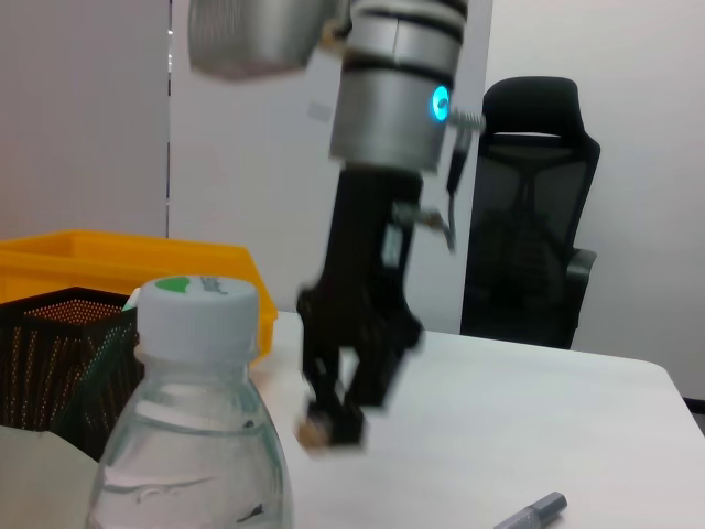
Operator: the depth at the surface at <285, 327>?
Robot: About 80.1 centimeters.
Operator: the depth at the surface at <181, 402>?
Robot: About 17.2 centimeters.
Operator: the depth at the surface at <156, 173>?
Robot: About 85.9 centimeters.
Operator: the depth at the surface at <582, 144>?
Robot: About 219.1 centimeters.
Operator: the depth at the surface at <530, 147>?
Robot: About 222.7 centimeters.
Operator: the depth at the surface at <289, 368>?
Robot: About 65.8 centimeters.
